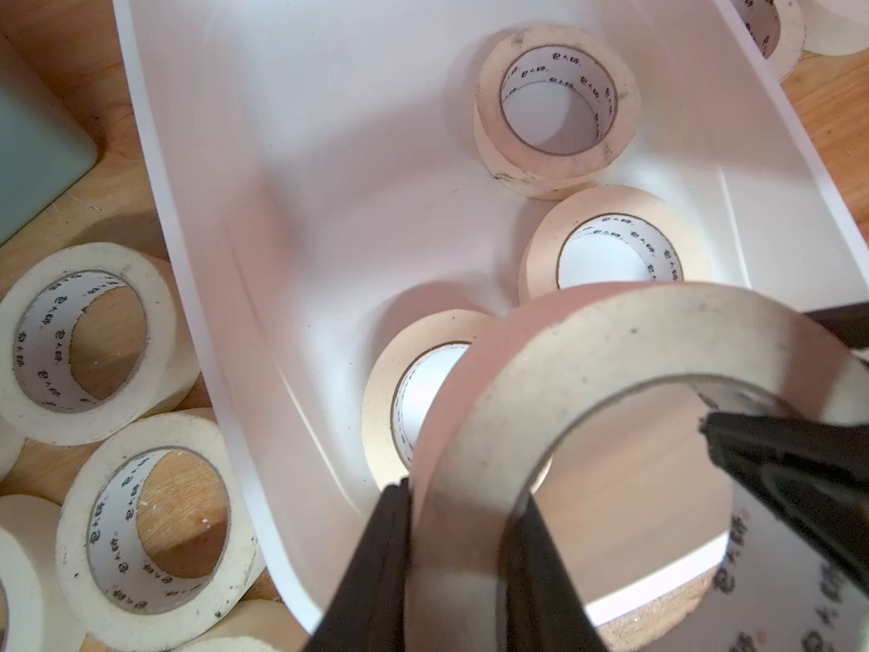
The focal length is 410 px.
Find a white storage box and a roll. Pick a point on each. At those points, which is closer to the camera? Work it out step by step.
White storage box: pixel (312, 31), depth ≈ 33.1 cm
Roll: pixel (45, 403), depth ≈ 24.5 cm
Compare the depths: 24.5 < 33.1
Closer to the camera: roll
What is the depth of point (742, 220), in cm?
27.1
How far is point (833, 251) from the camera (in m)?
0.222
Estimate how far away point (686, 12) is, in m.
0.267
